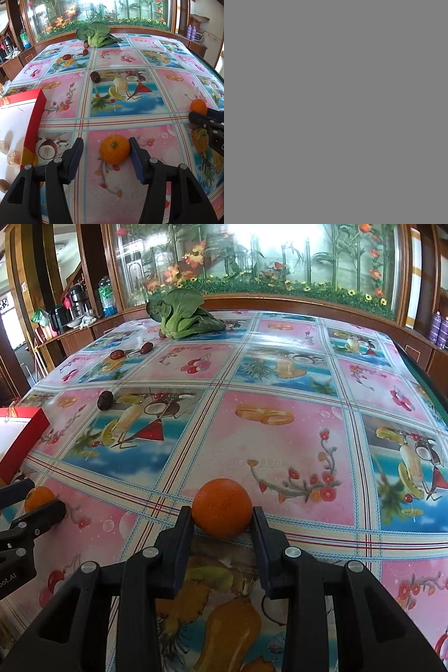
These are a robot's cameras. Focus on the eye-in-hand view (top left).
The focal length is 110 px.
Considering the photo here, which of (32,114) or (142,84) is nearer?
(32,114)

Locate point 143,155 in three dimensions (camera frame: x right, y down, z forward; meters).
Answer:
(0.028, 0.037, 0.084)

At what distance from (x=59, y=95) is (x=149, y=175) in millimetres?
193

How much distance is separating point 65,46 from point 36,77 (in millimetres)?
253

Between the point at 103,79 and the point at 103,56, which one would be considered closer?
the point at 103,79

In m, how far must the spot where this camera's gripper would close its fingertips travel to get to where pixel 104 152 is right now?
0.030

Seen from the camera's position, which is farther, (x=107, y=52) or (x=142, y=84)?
(x=107, y=52)

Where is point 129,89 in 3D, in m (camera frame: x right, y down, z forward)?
(0.032, -0.039, 0.185)

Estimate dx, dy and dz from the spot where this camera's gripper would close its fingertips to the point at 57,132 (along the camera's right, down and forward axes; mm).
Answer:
(-69, -7, 7)

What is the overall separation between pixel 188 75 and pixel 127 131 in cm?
24.2

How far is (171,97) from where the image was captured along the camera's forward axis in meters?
0.172

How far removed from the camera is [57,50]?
1.213ft

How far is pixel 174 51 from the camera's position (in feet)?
1.107

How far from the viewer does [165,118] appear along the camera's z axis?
0.147 m

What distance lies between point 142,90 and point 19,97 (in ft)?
0.807

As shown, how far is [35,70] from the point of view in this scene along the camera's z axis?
268mm

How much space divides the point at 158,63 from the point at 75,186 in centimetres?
31.9

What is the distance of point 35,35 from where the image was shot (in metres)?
0.808

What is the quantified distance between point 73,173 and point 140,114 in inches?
4.63

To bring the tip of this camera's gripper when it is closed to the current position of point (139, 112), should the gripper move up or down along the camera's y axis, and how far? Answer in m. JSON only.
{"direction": "up", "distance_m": 0.036}

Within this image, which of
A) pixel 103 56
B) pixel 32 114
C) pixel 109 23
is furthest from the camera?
pixel 109 23

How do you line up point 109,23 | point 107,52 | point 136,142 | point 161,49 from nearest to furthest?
1. point 136,142
2. point 107,52
3. point 161,49
4. point 109,23

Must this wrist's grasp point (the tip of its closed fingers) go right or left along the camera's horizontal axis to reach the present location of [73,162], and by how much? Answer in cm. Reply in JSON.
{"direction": "left", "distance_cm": 2.3}

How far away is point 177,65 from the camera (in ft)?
0.847

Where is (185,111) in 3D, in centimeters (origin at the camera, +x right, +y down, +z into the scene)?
(12.8, -0.2, 15.3)

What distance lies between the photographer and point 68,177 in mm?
60

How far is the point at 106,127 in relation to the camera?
0.463 ft
